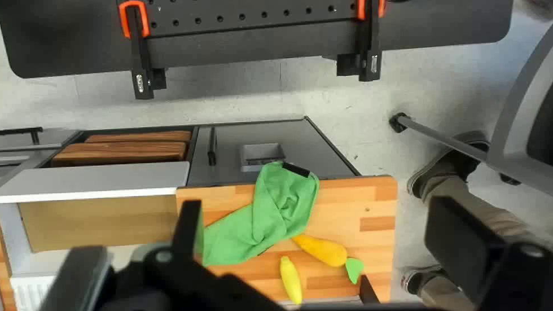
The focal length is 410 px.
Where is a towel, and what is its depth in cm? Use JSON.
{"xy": [270, 221], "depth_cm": 70.8}
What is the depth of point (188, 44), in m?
0.592
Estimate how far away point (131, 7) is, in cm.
56.7
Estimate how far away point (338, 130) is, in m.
1.276
